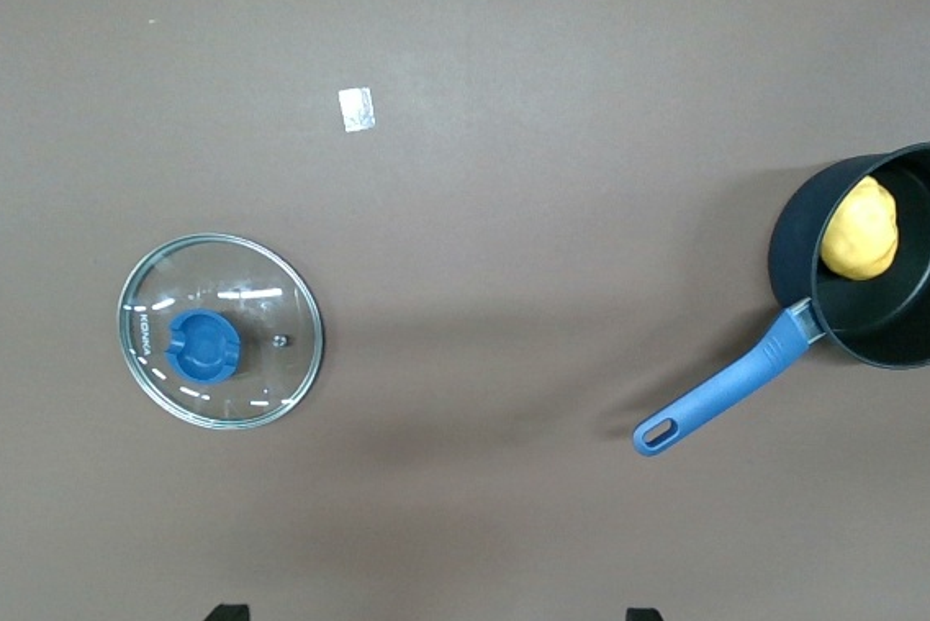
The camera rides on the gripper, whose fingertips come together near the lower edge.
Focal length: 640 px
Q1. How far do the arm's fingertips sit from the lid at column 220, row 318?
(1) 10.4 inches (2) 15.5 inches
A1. (2)

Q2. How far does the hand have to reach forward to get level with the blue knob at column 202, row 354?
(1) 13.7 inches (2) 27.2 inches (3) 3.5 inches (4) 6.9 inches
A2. (1)

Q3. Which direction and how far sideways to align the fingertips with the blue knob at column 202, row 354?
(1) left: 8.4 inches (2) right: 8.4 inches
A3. (1)

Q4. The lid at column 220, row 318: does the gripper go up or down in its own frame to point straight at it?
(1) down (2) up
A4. (2)

